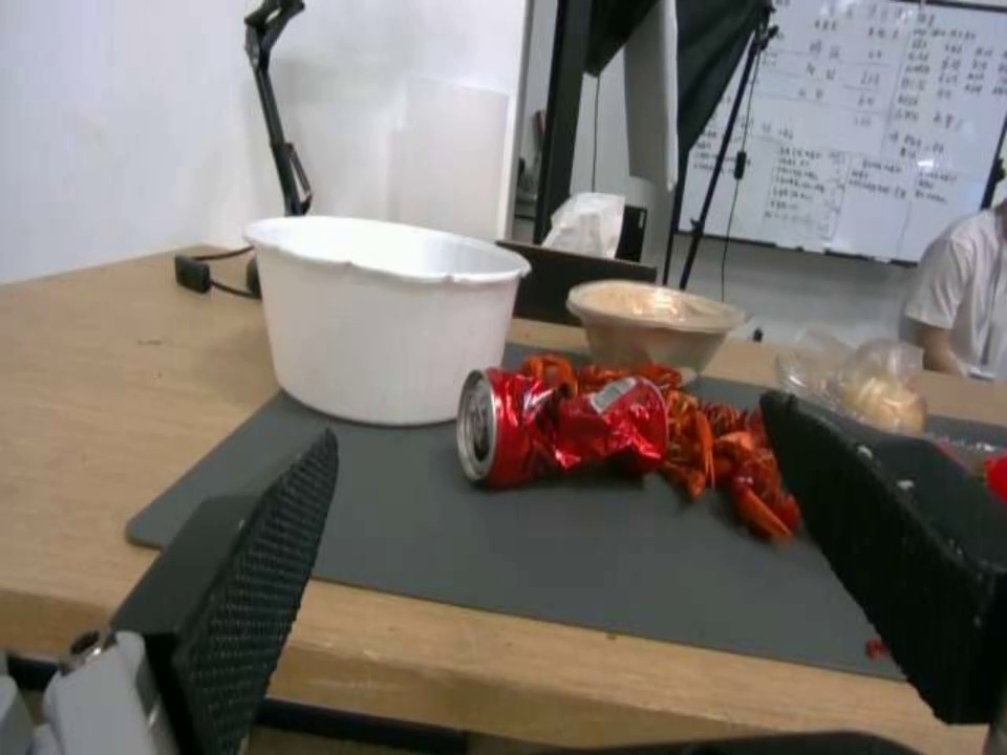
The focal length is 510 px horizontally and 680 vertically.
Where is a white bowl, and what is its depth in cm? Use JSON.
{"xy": [383, 316], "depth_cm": 32.8}
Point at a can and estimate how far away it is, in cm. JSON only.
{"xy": [562, 425], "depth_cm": 31.4}
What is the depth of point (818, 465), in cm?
10.0
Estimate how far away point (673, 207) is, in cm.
244.2
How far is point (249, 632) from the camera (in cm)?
8.2
